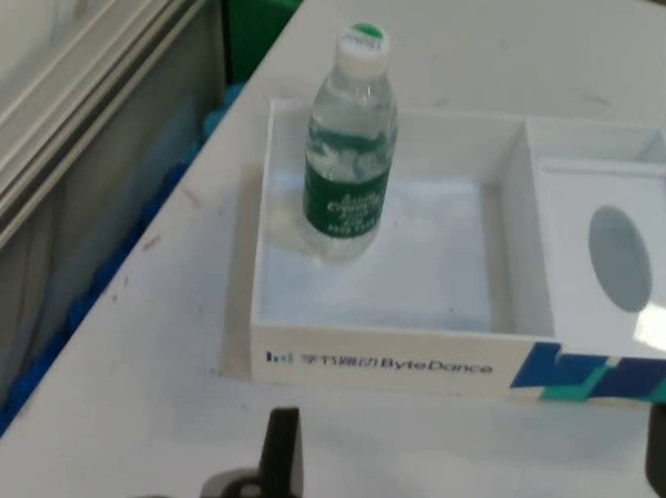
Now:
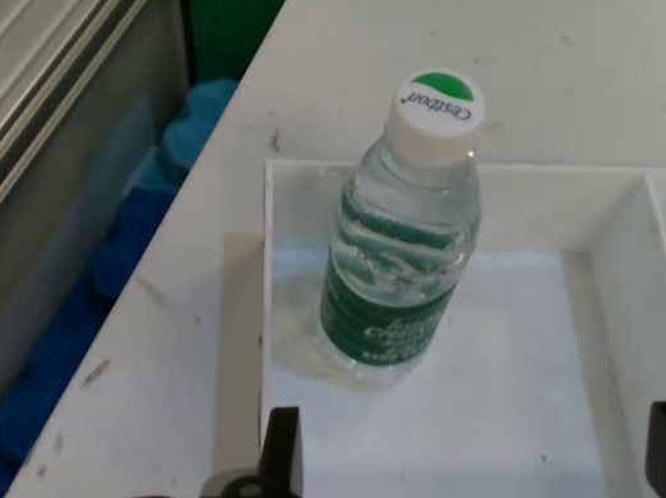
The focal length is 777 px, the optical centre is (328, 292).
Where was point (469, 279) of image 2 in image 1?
[412, 199]
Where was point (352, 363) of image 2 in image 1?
[324, 242]
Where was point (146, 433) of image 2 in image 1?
[182, 280]
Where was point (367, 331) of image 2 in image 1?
[329, 206]
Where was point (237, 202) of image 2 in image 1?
[252, 143]
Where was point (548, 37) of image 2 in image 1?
[489, 43]
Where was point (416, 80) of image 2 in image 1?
[352, 28]
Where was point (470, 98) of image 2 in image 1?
[380, 37]
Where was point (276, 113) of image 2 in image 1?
[284, 87]
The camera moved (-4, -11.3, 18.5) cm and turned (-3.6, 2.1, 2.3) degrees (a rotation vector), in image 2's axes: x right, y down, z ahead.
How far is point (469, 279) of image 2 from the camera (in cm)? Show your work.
Match in image 1: (412, 199)
Lens distortion: small
Without the rotation = (412, 199) rotated by (3.6, -2.1, -2.3) degrees = (379, 147)
Disparity in y = 147 - 279 = -132 px
Pixels from centre = 147 - 292 = -145 px
Depth = (focal length · move down - pixels from centre · move ahead) / disparity = (777 · (-11.3) - (-145) · 18.5) / (-132) = (-8780.1 - (-2682.5)) / (-132) = -6097.6 / (-132) = 46.2 cm
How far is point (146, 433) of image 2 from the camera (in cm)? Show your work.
Match in image 1: (182, 280)
Lens distortion: small
Without the rotation = (182, 280) rotated by (3.6, -2.1, -2.3) degrees = (151, 237)
Disparity in y = 237 - 433 = -196 px
Pixels from centre = 237 - 292 = -55 px
Depth = (focal length · move down - pixels from centre · move ahead) / disparity = (777 · (-11.3) - (-55) · 18.5) / (-196) = (-8780.1 - (-1017.5)) / (-196) = -7762.6 / (-196) = 39.6 cm
